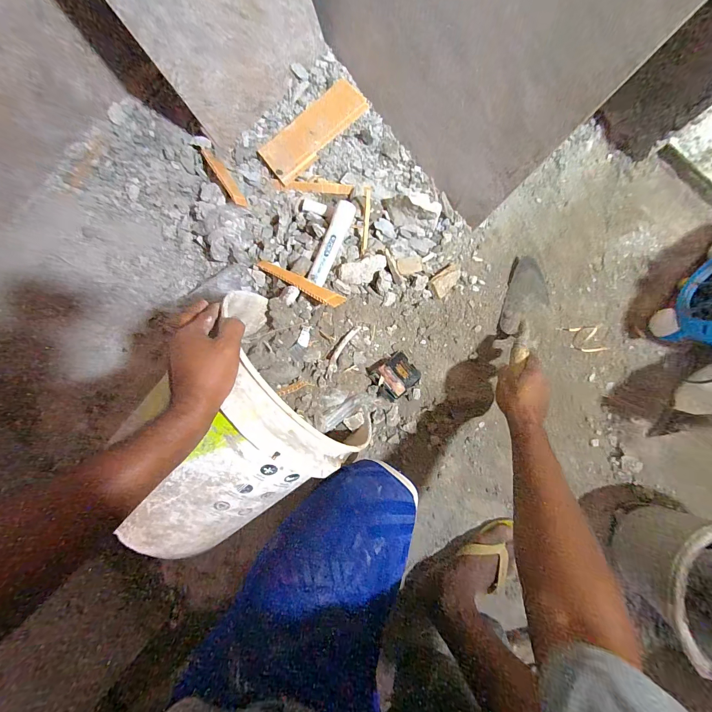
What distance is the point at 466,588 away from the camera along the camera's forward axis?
57.4 cm

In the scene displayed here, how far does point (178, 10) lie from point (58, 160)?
45.6 centimetres

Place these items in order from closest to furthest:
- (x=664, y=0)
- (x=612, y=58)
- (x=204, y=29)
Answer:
(x=664, y=0) < (x=612, y=58) < (x=204, y=29)

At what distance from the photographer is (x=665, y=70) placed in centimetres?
48.8

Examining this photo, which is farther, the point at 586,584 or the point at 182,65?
the point at 182,65

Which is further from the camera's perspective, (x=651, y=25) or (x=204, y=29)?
(x=204, y=29)

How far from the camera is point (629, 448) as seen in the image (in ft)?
2.04

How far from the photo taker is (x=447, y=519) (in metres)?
0.66

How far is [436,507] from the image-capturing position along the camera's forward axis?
65.9cm

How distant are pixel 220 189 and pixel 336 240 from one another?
10.80 inches

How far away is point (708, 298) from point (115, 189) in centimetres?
118.2

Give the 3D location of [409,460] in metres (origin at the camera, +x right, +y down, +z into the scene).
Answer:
(0.111, 0.215, 0.669)

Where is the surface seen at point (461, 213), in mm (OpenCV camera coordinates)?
(207, -279, 633)

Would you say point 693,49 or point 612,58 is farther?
point 693,49

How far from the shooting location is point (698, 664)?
1.469 feet

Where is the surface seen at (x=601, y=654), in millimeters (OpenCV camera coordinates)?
(202, 247, 267)

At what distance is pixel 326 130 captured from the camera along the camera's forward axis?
671 mm

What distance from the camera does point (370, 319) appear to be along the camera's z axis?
614mm

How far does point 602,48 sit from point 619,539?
77.2 cm

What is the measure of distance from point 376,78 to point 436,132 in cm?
18.1

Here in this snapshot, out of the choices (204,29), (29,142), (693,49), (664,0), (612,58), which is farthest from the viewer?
(29,142)

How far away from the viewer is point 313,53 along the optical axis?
657 millimetres

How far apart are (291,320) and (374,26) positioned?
1.759ft
